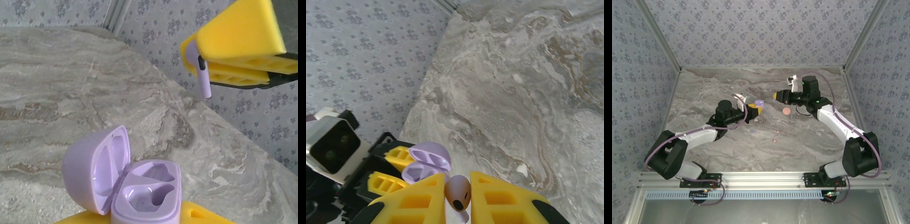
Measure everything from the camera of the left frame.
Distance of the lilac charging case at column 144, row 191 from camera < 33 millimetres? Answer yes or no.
no
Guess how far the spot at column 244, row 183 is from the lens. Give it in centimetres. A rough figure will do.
about 46 centimetres
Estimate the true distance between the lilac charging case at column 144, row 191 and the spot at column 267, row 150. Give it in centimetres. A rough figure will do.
about 69 centimetres
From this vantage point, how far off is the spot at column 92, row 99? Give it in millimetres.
about 448 millimetres
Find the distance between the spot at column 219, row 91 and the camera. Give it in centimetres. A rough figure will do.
about 71 centimetres
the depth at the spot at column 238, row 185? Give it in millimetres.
about 452 millimetres
